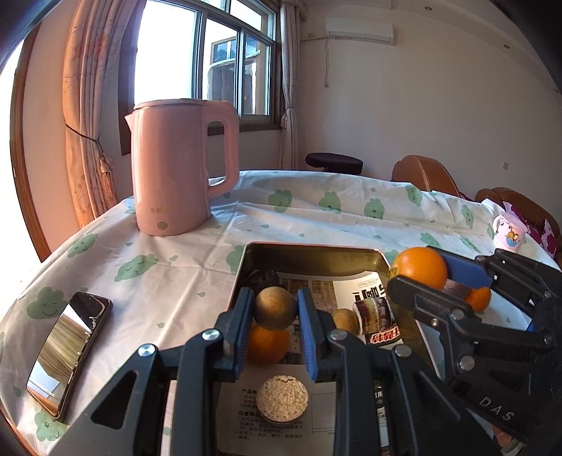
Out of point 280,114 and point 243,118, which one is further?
point 280,114

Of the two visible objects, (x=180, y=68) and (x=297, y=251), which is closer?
(x=297, y=251)

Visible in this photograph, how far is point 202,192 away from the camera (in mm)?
337

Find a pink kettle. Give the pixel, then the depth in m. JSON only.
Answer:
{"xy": [176, 175], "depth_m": 0.289}

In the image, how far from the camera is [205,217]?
35.9cm

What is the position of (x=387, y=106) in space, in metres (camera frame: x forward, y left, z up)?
(1.816, -1.254, 1.492)

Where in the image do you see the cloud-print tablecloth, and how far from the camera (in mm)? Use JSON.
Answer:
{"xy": [351, 218], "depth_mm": 371}

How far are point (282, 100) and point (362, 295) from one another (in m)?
2.352

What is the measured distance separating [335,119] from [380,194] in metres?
2.221

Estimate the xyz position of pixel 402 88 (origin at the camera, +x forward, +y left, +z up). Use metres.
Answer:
(1.624, -1.416, 1.685)

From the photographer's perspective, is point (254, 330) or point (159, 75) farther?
point (159, 75)

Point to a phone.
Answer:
(70, 351)

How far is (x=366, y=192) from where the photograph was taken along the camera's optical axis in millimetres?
404

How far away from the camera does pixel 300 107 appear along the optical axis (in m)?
2.170

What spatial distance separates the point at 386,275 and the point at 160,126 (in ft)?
1.125

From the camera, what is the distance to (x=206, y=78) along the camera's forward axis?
1156 mm

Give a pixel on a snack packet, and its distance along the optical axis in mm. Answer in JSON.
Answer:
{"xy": [376, 316], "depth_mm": 159}

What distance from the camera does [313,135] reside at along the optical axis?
2325 mm

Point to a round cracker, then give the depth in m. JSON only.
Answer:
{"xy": [282, 400], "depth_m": 0.102}

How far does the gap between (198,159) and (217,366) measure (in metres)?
0.311

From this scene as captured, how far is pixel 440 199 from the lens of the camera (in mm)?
400

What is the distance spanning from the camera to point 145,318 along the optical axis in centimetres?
17.7

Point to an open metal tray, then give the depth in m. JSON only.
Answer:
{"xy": [316, 246], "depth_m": 0.224}
